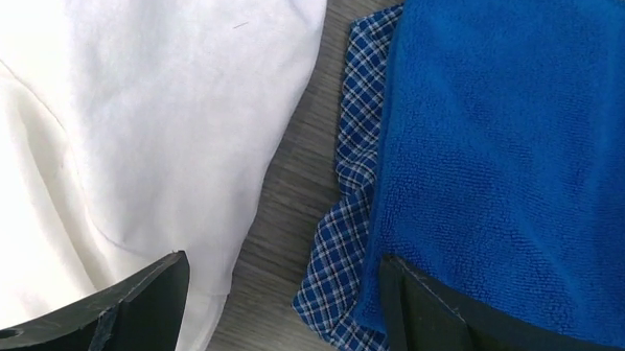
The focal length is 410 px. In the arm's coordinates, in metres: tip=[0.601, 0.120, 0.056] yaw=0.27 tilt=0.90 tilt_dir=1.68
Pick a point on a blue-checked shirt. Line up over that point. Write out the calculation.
Blue-checked shirt: pixel (348, 260)
Going straight down, the gripper lands at: (272, 259)
Gap right in the image ≈ 0.026 m
Gap up in the image ≈ 0.001 m
Image right, in the arm's axes = (cos(yaw), sin(yaw)) = (cos(0.27), sin(0.27)) = (0.964, 0.267)
Image up, in the arm's axes = (-sin(yaw), cos(yaw)) = (-0.267, 0.964)
Move = gap right · image right + gap up · image up = 0.026 · (0.964, 0.267) + 0.001 · (-0.267, 0.964) = (0.025, 0.008) m
Goal = tip + move = (0.601, 0.120) + (0.025, 0.008) = (0.626, 0.128) m
Length of the move = √(0.025² + 0.008²) = 0.026 m
Lined up to begin with (within 0.02 m)? 0.026 ≥ 0.02, so no
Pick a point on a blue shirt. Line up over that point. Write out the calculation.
Blue shirt: pixel (510, 146)
Going straight down, the gripper lands at: (272, 259)
Gap right in the image ≈ 0.078 m
Gap up in the image ≈ 0.044 m
Image right, in the arm's axes = (cos(yaw), sin(yaw)) = (cos(0.27), sin(0.27)) = (0.964, 0.267)
Image up, in the arm's axes = (-sin(yaw), cos(yaw)) = (-0.267, 0.964)
Move = gap right · image right + gap up · image up = 0.078 · (0.964, 0.267) + 0.044 · (-0.267, 0.964) = (0.063, 0.063) m
Goal = tip + move = (0.601, 0.120) + (0.063, 0.063) = (0.664, 0.183) m
Length of the move = √(0.063² + 0.063²) = 0.089 m
Lined up to begin with (within 0.02 m)? 0.089 ≥ 0.02, so no
